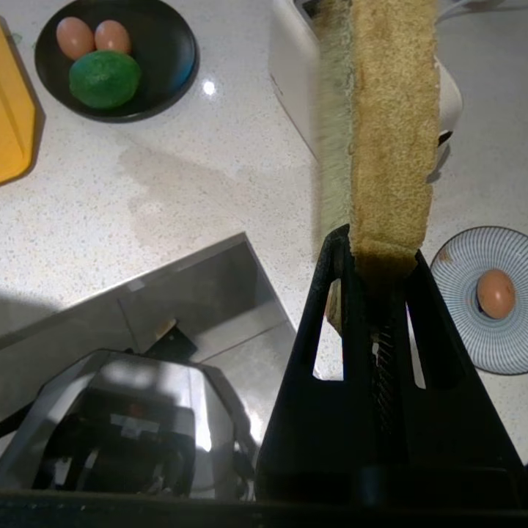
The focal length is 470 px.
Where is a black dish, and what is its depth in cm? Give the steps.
Position in the image: (165, 52)
Edges: (35, 61), (198, 61)
Span in the image = 198 - 35 = 163 px
True span ~ 20.6 cm
Distance from the camera = focal length * true span / span in the image = 470 * 20.6 / 163 = 59.4 cm
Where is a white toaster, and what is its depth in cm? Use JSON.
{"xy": [292, 39], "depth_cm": 49.3}
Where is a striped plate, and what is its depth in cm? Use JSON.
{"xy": [514, 343], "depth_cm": 57.0}
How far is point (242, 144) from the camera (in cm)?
61.9
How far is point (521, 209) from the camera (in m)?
0.635
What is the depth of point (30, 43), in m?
0.624
